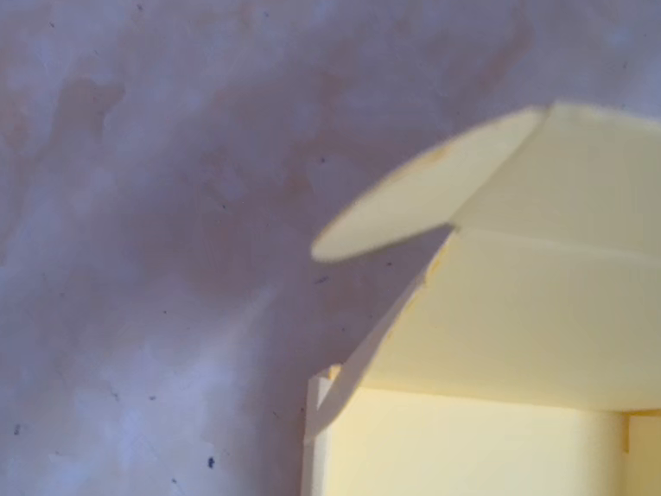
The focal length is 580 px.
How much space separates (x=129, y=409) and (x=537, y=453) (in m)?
0.183

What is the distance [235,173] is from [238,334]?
7.5 cm

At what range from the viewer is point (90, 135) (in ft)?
0.914

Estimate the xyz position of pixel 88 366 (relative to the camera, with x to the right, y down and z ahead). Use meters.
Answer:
(-0.108, 0.050, 0.246)

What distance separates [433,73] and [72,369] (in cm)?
22.8

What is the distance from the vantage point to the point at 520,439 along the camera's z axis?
267mm

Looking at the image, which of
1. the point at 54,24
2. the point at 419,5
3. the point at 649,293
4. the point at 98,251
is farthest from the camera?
the point at 419,5

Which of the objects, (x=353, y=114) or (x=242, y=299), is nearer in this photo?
(x=242, y=299)

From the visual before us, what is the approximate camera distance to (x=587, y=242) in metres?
0.121

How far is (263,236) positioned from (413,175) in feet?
0.610

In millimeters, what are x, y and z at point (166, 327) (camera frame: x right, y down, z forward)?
(-75, 35, 258)

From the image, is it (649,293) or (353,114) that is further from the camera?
(353,114)

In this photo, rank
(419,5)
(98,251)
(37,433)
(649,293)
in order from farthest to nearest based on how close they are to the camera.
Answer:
(419,5), (98,251), (37,433), (649,293)

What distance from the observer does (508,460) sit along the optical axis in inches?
10.38

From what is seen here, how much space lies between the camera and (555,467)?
0.267m

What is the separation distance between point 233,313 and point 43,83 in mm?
143

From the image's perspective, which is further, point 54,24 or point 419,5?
point 419,5

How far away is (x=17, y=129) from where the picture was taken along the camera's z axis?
10.75 inches

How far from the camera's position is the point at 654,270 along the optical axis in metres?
0.132

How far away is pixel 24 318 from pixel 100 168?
75mm

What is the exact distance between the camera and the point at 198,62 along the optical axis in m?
0.301

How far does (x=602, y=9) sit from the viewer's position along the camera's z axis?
35.7cm

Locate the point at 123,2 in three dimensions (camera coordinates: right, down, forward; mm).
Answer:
(-108, -117, 304)
